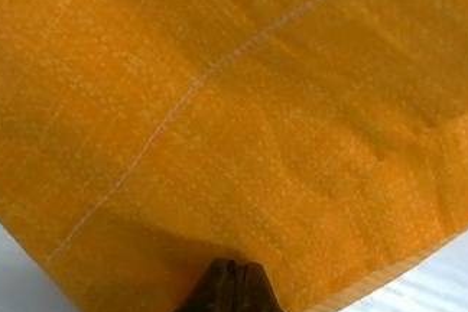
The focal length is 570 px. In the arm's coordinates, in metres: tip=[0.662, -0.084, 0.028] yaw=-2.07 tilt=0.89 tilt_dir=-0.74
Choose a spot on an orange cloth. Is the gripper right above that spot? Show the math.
Orange cloth: at (272, 72)
Going straight down, the gripper lands at: (239, 272)
Gap right in the image ≈ 0.004 m
Gap up in the image ≈ 0.049 m
Image right, in the arm's axes = (cos(yaw), sin(yaw)) = (cos(-2.07), sin(-2.07)) = (-0.479, -0.878)
Image up, in the arm's axes = (-sin(yaw), cos(yaw)) = (0.878, -0.479)
Move = gap right × image right + gap up × image up = 0.004 × (-0.479, -0.878) + 0.049 × (0.878, -0.479) = (0.041, -0.027) m
New position = tip + move = (0.662, -0.084) + (0.041, -0.027) = (0.703, -0.111) m
Distance to move = √(0.041² + (-0.027)²) = 0.049 m
Lined up (within 0.02 m)? 0.049 ≥ 0.02, so no
